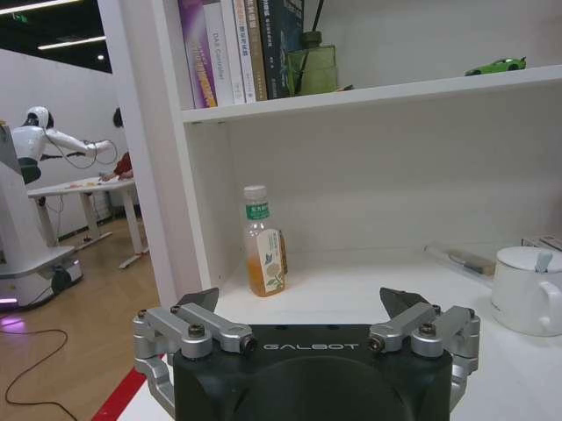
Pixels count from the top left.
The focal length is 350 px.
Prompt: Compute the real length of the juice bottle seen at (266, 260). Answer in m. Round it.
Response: 0.20 meters

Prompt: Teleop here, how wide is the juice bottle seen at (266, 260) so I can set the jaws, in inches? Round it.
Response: 3 inches

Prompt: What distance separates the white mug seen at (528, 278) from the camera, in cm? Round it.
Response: 44 centimeters

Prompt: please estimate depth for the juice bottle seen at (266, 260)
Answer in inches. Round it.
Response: 25 inches

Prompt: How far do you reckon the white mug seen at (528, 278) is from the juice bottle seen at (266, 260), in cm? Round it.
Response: 39 centimeters

